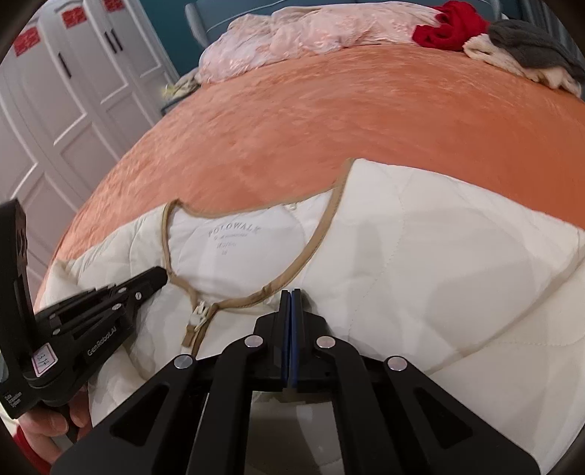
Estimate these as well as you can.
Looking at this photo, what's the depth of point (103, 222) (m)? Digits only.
0.281
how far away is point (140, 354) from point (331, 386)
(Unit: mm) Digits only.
132
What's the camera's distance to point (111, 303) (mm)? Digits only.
112
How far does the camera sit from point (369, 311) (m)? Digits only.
0.094
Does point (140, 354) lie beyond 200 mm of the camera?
No.
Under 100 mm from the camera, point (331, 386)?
Yes.
